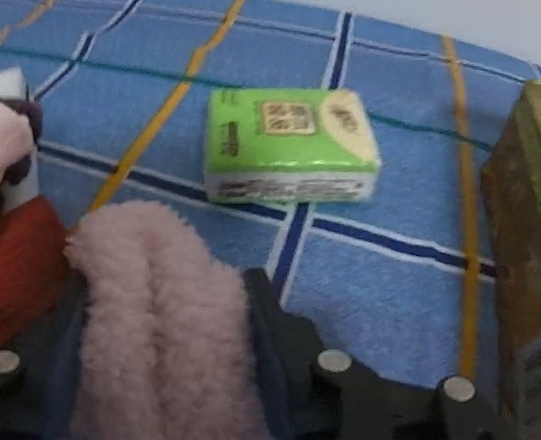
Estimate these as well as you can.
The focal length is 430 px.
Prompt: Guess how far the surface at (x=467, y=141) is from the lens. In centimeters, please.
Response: approximately 19.0 cm

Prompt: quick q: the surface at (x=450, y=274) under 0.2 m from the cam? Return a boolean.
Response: true

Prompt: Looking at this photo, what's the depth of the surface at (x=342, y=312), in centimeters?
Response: approximately 13.2 cm

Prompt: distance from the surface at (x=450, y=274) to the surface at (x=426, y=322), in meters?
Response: approximately 0.022 m

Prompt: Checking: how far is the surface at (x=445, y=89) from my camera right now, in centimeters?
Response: approximately 21.4 cm

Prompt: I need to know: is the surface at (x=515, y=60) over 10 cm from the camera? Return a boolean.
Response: true

